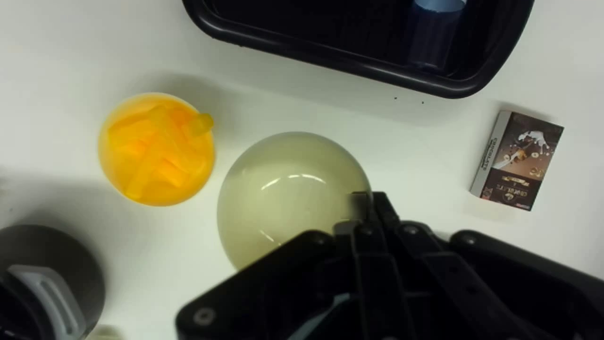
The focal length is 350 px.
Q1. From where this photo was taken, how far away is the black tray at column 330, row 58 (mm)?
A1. 246

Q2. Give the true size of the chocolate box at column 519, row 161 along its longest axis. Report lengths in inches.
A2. 3.0

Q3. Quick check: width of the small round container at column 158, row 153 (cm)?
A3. 8.0

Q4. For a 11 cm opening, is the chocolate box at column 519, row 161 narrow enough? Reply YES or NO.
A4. YES

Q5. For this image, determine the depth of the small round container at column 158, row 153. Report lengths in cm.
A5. 24.8

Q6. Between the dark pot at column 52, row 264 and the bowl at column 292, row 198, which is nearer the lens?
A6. bowl

